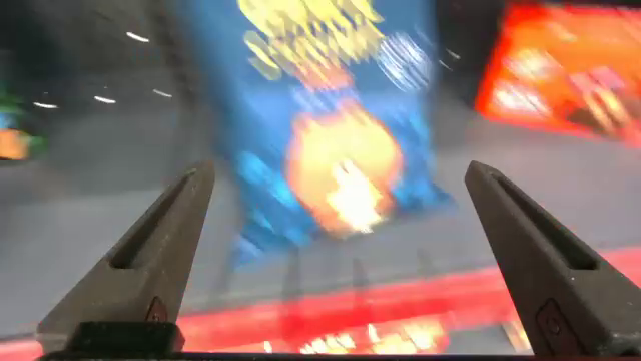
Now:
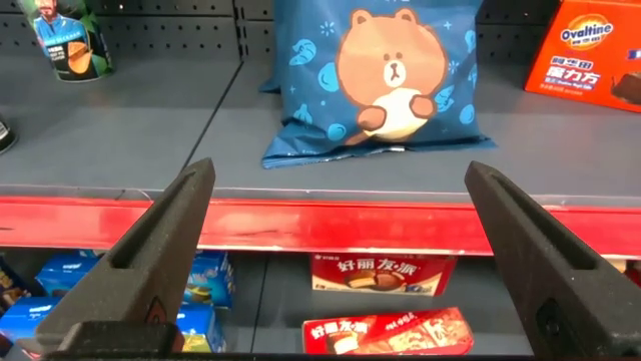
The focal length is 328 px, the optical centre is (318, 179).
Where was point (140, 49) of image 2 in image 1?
[71, 108]
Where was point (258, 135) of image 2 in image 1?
[221, 218]
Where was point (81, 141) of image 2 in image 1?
[29, 259]
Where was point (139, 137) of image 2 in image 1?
[94, 242]
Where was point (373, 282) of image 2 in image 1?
hidden
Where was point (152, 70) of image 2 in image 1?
[90, 135]
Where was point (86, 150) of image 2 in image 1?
[37, 272]
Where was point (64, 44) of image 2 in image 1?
out of view
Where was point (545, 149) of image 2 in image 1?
hidden
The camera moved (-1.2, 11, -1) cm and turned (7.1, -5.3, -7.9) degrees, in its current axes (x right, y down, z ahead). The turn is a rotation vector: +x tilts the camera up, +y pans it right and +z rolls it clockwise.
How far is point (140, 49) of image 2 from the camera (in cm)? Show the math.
In image 1: (71, 108)
Lens distortion: small
Corrected for the turn = (71, 108) rotated by (-7.1, 5.3, 7.9) degrees = (129, 124)
Shift in y = 124 - 49 = 75 px
Pixels from centre = 124 - 179 = -55 px
Depth = (focal length * move down - pixels from centre * move ahead) / shift = (328 * 11 - (-55) * (-1)) / 75 = (3608 - 55) / 75 = 3553 / 75 = 47.4 cm
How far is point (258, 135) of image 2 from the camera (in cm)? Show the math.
In image 1: (221, 218)
Lens distortion: small
Corrected for the turn = (221, 218) rotated by (-7.1, 5.3, 7.9) degrees = (244, 247)
Shift in y = 247 - 135 = 112 px
Pixels from centre = 247 - 179 = 68 px
Depth = (focal length * move down - pixels from centre * move ahead) / shift = (328 * 11 - 68 * (-1)) / 112 = (3608 - (-68)) / 112 = 3676 / 112 = 32.8 cm
